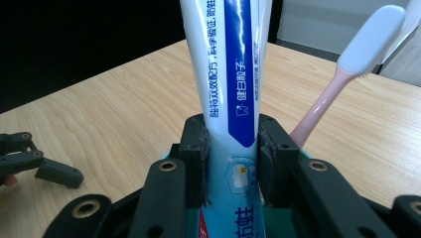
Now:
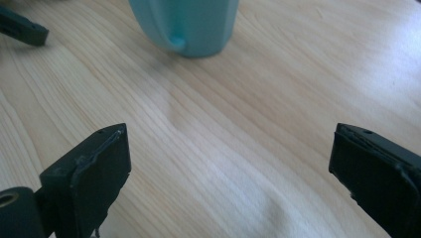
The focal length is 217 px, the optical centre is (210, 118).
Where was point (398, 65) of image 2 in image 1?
out of view
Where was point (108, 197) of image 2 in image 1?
on the gripper
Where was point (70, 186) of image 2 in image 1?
on the gripper
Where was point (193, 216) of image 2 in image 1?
out of view
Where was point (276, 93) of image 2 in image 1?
out of view
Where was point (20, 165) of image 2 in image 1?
out of view
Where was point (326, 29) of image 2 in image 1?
out of view
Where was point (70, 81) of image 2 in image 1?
out of view
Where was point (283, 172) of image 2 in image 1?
out of view
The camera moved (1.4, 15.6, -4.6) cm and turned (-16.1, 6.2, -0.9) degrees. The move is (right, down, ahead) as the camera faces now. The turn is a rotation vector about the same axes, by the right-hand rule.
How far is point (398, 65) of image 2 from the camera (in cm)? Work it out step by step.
Match in image 1: out of view, so can't triangulate
Depth ≈ 20.1 cm
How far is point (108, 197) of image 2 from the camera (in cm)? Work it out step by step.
Match in image 1: it moves with the camera, so can't triangulate
Depth ≈ 7.4 cm
